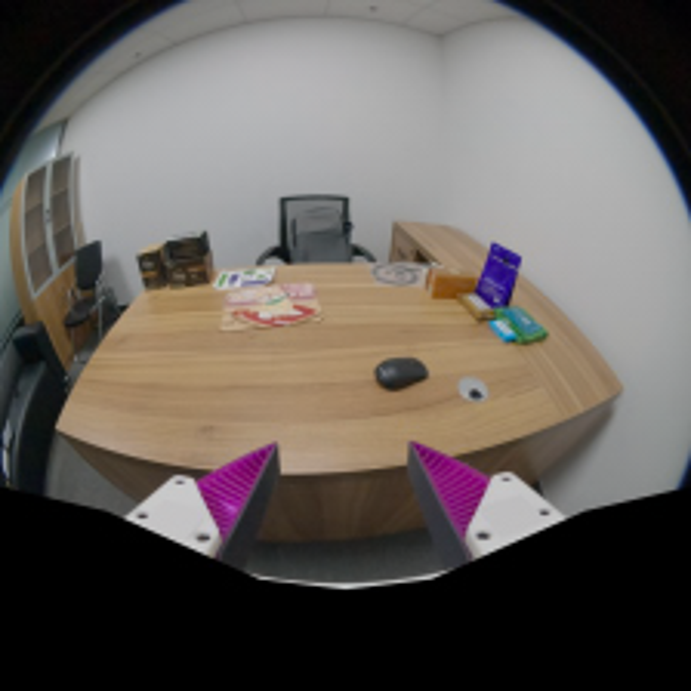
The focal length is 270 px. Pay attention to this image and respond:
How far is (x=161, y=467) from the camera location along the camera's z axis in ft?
1.094

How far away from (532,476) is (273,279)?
1205 mm

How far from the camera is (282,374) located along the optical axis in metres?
0.507

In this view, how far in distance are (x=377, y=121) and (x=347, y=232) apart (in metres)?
0.976

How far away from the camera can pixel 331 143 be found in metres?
1.495

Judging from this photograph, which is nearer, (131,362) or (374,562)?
(131,362)

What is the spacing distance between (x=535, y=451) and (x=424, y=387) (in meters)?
0.372

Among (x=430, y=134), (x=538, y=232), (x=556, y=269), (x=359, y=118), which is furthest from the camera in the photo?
(x=430, y=134)

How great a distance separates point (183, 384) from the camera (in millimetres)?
463

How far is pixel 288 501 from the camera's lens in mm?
443

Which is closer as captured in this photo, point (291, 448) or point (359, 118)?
point (291, 448)

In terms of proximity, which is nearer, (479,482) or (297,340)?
(479,482)

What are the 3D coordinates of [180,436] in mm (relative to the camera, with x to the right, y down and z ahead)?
(-279, 156, 373)

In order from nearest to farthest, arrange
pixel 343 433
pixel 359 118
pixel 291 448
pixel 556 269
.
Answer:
pixel 291 448 < pixel 343 433 < pixel 556 269 < pixel 359 118

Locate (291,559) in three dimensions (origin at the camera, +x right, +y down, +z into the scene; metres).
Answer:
(-0.211, 0.836, 0.773)

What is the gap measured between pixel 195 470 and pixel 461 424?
0.451 m

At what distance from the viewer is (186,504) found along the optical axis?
2.96 inches

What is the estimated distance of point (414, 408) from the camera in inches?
18.11

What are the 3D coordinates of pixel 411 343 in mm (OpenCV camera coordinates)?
(150, -1, 604)

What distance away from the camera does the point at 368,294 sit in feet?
2.523

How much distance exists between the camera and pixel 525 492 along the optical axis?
0.079 metres

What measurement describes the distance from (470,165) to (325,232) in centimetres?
107.4

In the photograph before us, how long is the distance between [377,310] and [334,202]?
1091mm
